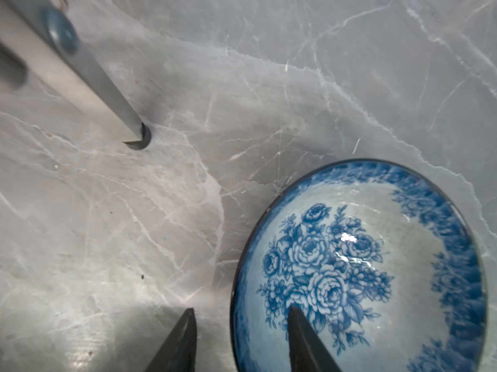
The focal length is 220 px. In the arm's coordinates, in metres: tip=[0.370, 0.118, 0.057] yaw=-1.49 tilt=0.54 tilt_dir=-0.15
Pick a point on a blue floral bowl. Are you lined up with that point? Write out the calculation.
Blue floral bowl: pixel (361, 250)
Spot straight below the gripper: (237, 311)
Error right in the picture ≈ 0.080 m
Error up in the picture ≈ 0.019 m
Picture right, in the arm's axes = (cos(yaw), sin(yaw)) = (cos(-1.49), sin(-1.49)) = (0.081, -0.997)
Picture up, in the arm's axes = (-sin(yaw), cos(yaw)) = (0.997, 0.081)
Move = error right × picture right + error up × picture up = 0.080 × (0.081, -0.997) + 0.019 × (0.997, 0.081) = (0.025, -0.078) m
Goal = tip + move = (0.370, 0.118) + (0.025, -0.078) = (0.395, 0.040) m
Length of the move = √(0.025² + (-0.078)²) = 0.082 m
Lined up (within 0.02 m)? 0.082 ≥ 0.02, so no
